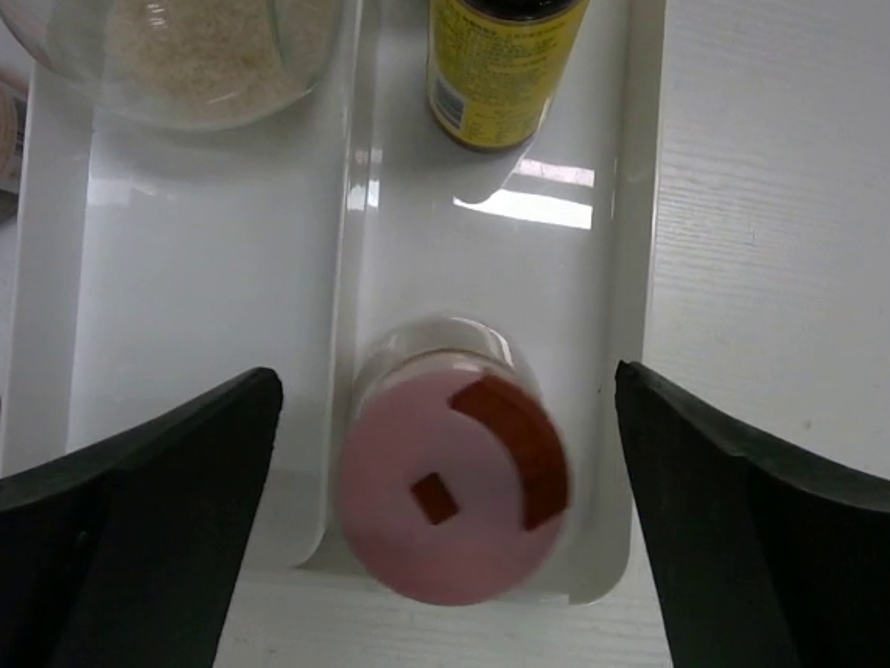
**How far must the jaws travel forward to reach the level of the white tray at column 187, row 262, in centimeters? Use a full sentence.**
Only counting the approach direction, the white tray at column 187, row 262 is forward of the fingertip plane by 7.1 centimeters.

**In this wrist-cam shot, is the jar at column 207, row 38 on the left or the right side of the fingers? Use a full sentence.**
The lateral correction needed for the jar at column 207, row 38 is to the left.

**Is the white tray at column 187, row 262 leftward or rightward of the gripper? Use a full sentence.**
Horizontally, the white tray at column 187, row 262 is offset from the gripper to the left.

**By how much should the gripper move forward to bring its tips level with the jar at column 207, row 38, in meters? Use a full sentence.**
The fingertips would draw even with the jar at column 207, row 38 after a forward move of 0.080 meters.

